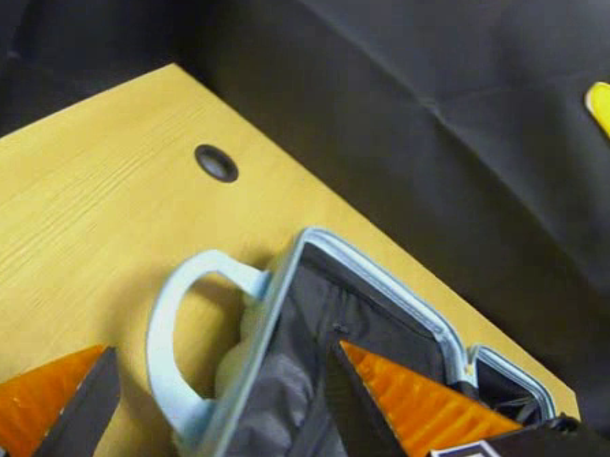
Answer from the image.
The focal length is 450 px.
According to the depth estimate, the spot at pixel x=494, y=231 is 57.6 centimeters from the camera.
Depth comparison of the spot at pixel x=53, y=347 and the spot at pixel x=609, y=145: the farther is the spot at pixel x=609, y=145.
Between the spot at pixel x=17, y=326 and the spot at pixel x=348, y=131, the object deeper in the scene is the spot at pixel x=348, y=131.
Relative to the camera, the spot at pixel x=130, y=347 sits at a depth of 22.3 centimeters.
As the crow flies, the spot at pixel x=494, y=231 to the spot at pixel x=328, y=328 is 37.5 centimeters.
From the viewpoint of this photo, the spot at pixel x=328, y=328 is 30.8 centimeters away.
